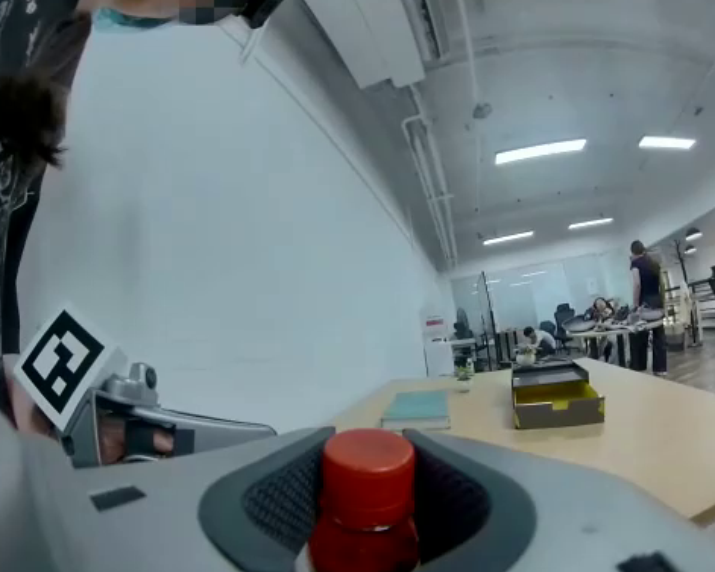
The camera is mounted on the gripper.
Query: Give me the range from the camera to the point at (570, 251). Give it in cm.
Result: About 435.6 centimeters.
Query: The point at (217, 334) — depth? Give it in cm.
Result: About 46.6 centimeters.
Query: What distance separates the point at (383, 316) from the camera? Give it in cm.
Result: About 149.4 centimeters.
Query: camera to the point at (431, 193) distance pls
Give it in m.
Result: About 2.971 meters.
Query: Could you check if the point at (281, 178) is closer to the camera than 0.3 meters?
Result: No.
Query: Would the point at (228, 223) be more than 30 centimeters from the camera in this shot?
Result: Yes.
